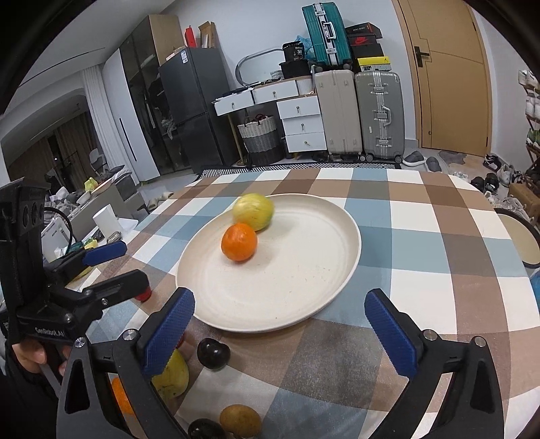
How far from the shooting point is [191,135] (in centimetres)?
204.4

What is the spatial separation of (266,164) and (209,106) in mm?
906

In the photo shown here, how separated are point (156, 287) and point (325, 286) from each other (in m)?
0.218

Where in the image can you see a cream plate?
(304, 314)

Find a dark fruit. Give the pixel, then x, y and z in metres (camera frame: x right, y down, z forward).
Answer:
(213, 353), at (-0.052, 0.093, 0.137)

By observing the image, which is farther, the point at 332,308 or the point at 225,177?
the point at 225,177

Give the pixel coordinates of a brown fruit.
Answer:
(240, 420)

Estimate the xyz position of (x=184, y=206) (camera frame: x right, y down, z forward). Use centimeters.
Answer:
(-21.9, -6.3, 43.7)

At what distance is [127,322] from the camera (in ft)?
0.649

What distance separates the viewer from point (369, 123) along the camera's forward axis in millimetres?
1401

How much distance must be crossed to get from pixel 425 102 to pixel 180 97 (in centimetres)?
265.0

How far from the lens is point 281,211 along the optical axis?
294mm

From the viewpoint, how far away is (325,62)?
123.9 cm

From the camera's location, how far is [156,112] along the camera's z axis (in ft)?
6.863

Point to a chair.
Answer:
[520,240]

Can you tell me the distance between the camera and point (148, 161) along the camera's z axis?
2.710 metres

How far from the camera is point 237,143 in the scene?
211.9cm

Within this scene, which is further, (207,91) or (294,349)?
(207,91)

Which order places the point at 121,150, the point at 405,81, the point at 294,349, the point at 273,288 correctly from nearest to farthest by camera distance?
the point at 294,349
the point at 273,288
the point at 405,81
the point at 121,150

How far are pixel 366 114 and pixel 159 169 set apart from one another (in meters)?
2.948

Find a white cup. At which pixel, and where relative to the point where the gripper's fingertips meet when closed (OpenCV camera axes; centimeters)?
(106, 220), offset (-67.9, -9.1, 47.1)

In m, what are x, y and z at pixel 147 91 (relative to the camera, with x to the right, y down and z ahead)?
(-1.793, -1.938, 1.880)

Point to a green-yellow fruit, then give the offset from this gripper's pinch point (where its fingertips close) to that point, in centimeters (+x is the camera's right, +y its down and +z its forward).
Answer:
[172, 375], offset (-8.1, 6.9, -1.7)
